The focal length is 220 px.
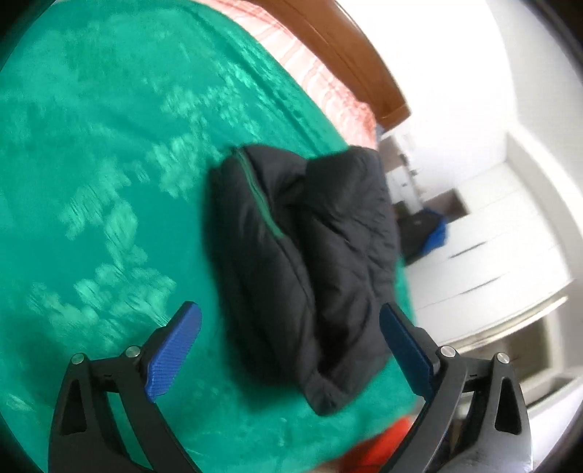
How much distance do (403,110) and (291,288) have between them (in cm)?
229.9

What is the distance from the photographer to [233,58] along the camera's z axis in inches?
15.69

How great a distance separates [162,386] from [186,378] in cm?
9.2

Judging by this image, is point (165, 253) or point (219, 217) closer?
point (165, 253)

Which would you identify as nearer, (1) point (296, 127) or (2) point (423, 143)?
(1) point (296, 127)

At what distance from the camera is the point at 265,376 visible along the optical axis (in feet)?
0.63

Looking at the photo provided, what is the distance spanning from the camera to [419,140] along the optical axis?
202.0cm

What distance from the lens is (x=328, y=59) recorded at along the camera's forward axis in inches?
52.19

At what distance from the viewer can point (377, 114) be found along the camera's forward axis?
1732 mm

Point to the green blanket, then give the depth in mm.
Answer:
[109,163], 137 mm

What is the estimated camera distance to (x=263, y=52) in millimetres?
607

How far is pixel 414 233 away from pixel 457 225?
0.99 m

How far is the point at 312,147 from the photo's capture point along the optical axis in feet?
1.86

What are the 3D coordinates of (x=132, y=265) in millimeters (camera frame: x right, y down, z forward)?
(-114, 16, 136)

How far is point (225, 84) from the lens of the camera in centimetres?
32.8

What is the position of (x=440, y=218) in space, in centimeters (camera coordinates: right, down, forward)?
(151.6, -24.4, 185.1)

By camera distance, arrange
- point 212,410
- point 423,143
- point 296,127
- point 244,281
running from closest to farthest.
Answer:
point 212,410 → point 244,281 → point 296,127 → point 423,143

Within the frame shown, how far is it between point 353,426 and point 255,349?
0.26m

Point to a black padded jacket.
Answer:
[306,262]
